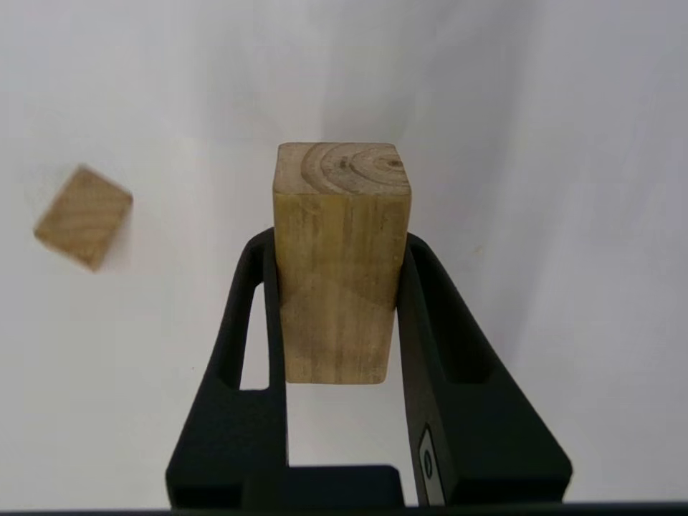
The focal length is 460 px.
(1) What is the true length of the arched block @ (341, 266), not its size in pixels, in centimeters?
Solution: around 6.5 cm
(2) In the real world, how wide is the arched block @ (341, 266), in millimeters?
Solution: around 29 mm
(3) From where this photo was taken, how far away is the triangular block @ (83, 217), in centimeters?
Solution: around 18.9 cm
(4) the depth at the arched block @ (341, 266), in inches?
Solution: around 4.3 in
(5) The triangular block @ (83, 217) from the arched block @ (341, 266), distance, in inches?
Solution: around 5.1 in
